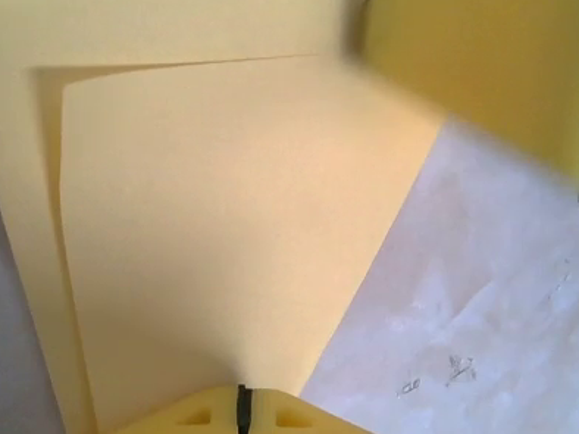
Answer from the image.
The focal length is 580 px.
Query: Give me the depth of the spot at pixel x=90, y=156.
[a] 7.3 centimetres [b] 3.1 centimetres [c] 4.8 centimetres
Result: [a]
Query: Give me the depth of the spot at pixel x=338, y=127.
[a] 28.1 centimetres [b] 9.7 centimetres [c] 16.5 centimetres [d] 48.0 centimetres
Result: [b]
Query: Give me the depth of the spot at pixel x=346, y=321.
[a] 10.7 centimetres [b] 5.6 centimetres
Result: [a]
